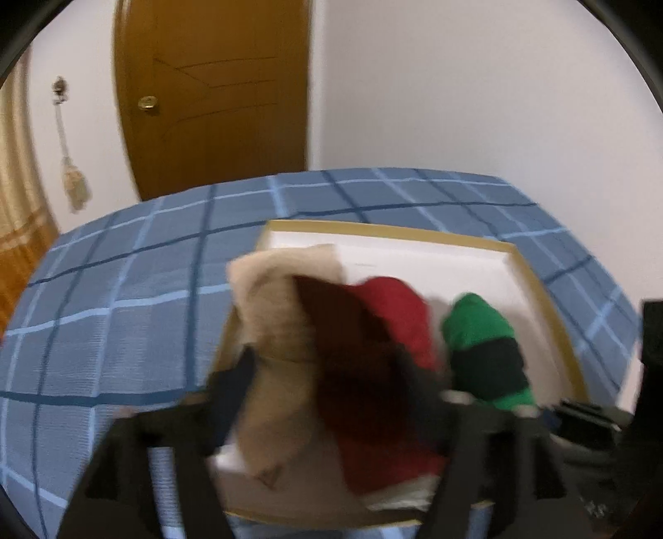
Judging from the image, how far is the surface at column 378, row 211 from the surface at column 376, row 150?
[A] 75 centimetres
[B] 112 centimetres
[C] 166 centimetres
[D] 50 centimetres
A
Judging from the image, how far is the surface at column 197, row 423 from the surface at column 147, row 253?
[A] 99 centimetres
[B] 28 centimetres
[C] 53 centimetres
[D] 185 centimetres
B
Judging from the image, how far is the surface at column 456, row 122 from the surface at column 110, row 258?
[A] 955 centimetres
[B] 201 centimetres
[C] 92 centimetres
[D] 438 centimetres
C
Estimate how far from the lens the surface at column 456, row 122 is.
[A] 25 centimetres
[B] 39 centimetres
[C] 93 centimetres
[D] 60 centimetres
D
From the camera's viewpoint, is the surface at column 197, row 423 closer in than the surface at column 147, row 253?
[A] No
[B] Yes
B
